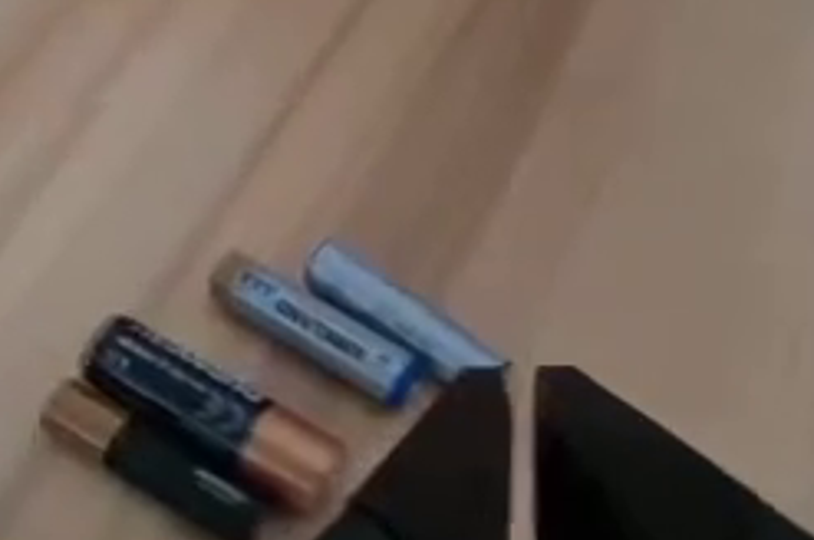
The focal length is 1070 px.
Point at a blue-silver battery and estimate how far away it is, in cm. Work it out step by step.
Pixel: (357, 353)
Opposite edges: (214, 269), (413, 387)
Apparent size = √((413 − 214)² + (387 − 269)²) = 231 px
Physical size ≈ 4.4 cm
Depth = focal length × physical size ÷ apparent size = 1070 × 4.4 ÷ 231 = 20.4 cm
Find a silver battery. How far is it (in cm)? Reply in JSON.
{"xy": [350, 284], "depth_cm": 20.4}
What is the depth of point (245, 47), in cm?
24.3
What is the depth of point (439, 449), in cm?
8.4
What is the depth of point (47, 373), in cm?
19.5
